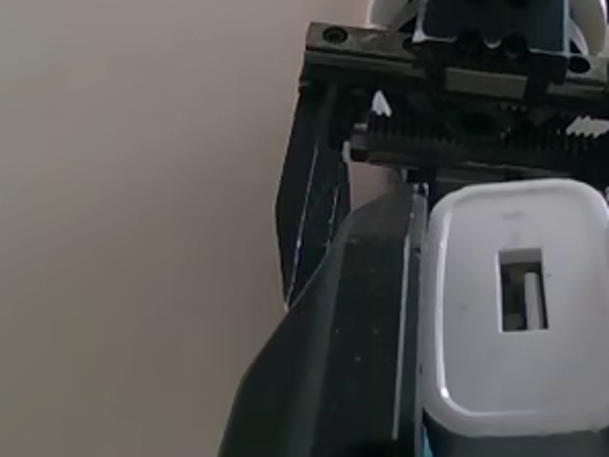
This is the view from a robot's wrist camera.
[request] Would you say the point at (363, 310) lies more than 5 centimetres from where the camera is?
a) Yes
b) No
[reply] a)
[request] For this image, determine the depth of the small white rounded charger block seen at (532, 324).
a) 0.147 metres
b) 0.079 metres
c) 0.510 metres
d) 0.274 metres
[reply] b)
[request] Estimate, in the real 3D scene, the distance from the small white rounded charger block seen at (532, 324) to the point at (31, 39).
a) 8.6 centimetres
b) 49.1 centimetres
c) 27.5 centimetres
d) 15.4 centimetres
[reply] c)
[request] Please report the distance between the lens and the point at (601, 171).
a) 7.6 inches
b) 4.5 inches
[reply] a)
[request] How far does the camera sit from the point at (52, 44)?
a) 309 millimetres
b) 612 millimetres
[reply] a)
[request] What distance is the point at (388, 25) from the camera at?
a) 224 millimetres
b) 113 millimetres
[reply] a)
